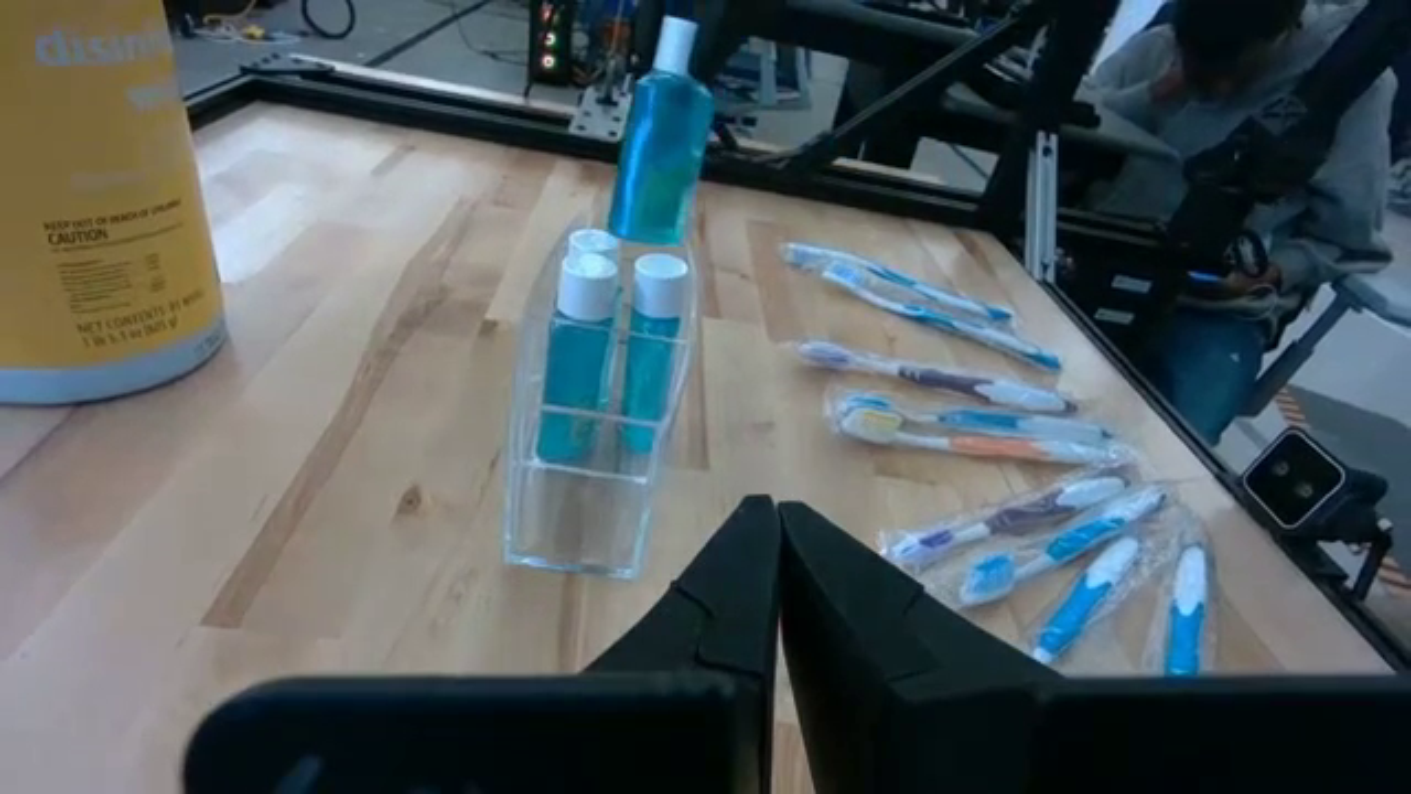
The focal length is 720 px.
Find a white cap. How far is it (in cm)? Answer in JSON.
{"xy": [658, 272], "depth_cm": 29.6}
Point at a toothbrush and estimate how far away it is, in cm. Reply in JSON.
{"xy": [1099, 581], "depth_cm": 33.3}
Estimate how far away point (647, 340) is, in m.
0.311
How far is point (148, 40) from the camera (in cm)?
26.7
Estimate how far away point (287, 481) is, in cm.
29.5
